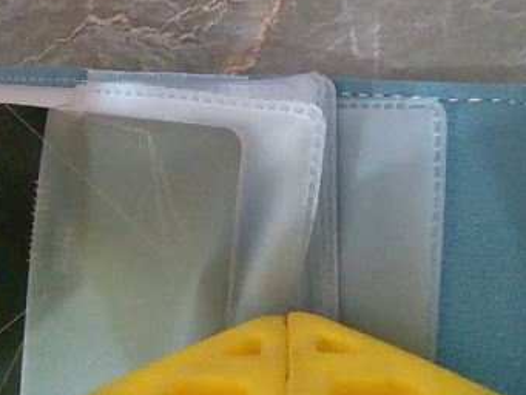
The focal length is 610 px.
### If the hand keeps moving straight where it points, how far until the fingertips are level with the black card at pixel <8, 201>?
2.5 cm.

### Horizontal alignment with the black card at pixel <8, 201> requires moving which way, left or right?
Left.

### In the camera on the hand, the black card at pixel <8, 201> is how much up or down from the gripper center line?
Up: 1.0 cm.

